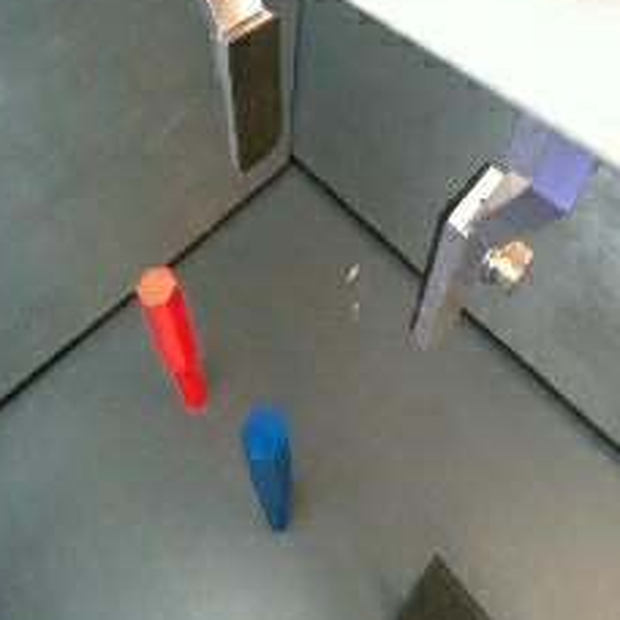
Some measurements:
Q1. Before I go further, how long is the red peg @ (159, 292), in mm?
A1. 97 mm

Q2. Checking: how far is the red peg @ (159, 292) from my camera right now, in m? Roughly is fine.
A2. 0.24 m

